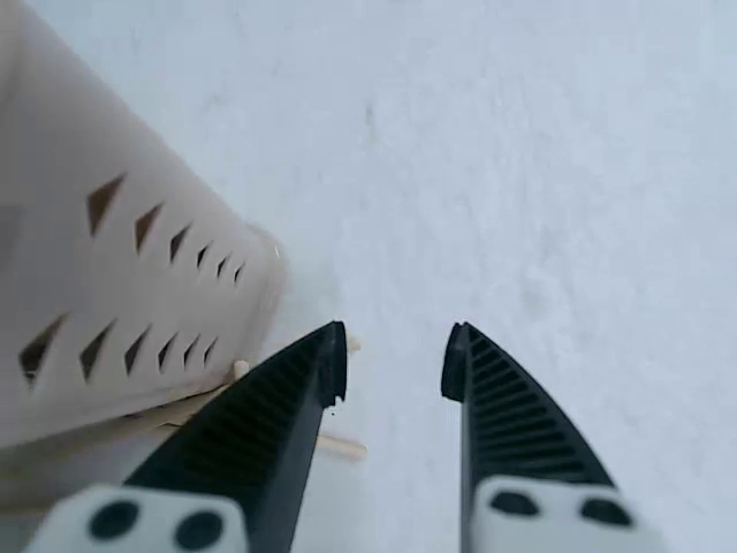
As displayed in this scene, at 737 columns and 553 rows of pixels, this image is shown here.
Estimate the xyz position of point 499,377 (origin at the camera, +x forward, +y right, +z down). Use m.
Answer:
(0.112, 0.029, 0.023)

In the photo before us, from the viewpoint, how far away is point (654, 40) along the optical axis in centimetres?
22.5

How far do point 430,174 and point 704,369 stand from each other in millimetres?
129

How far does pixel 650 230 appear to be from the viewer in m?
0.210

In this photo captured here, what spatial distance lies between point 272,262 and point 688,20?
20.7 centimetres

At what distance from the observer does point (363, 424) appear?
20.5 cm

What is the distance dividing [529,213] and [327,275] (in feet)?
0.283

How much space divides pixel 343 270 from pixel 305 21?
11.5 centimetres

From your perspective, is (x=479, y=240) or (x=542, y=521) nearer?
(x=542, y=521)

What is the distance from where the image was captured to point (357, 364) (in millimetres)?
208

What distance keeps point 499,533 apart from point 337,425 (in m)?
0.139

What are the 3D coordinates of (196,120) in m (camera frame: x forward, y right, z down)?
(0.231, -0.073, -0.065)

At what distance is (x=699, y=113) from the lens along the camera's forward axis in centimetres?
21.8

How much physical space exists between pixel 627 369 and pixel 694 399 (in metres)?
0.027

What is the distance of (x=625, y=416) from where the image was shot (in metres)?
0.198

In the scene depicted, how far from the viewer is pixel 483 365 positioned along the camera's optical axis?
11.7 cm

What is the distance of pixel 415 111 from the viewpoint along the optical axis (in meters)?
0.225

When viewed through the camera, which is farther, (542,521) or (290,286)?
(290,286)

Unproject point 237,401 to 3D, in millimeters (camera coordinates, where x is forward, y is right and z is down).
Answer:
(100, -24, 25)

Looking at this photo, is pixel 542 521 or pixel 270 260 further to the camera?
pixel 270 260

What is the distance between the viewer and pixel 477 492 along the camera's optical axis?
7.9 cm
